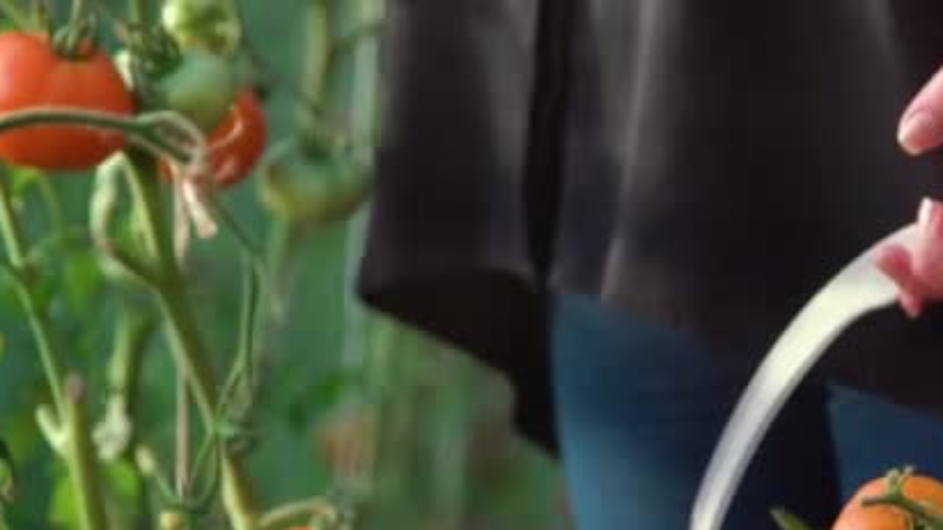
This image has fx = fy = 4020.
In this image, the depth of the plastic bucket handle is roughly 1.5 metres.
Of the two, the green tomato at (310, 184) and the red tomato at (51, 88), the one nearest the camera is the red tomato.
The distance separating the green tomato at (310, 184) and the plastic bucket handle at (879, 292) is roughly 0.5 metres.
